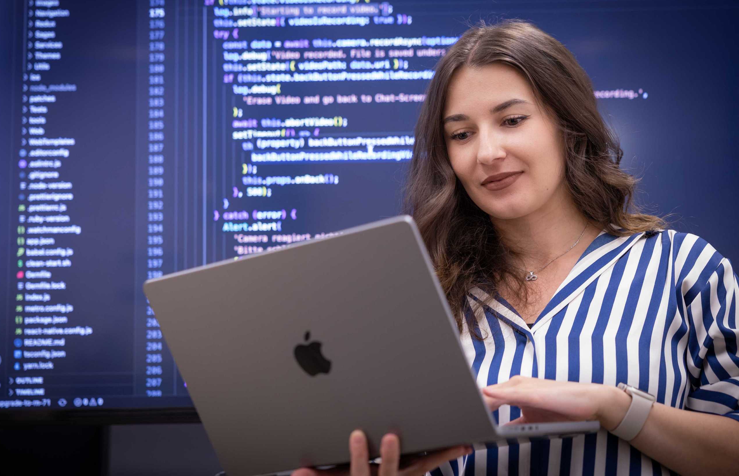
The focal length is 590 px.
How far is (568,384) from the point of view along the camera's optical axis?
84cm

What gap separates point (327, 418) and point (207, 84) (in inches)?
53.1

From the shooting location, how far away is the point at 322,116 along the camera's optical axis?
181 centimetres

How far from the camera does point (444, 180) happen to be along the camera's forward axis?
1.33 m

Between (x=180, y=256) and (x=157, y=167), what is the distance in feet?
0.92

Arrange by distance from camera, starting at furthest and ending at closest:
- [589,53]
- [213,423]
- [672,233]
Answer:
[589,53]
[672,233]
[213,423]

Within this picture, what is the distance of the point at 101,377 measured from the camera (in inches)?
68.2

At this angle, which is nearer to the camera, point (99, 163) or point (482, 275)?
point (482, 275)

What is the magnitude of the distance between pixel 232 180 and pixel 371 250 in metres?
1.22

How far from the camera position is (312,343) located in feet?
2.37

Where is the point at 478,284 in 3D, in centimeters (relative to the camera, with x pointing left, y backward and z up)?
(-22, -122, -10)

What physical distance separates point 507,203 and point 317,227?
76 centimetres

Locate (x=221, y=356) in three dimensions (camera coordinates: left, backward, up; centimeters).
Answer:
(20, -79, -16)

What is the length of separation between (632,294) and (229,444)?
733 mm

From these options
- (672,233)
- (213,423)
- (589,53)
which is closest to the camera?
(213,423)

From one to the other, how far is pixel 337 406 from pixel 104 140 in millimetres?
1410

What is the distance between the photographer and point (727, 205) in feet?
5.55

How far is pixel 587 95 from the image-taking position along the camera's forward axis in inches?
49.0

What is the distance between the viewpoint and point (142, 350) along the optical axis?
5.69 feet

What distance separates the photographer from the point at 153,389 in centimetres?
173

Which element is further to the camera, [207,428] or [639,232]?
[639,232]

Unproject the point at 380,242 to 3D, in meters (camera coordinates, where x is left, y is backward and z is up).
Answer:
(-0.01, -0.65, 0.00)

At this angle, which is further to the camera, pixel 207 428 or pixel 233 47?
pixel 233 47
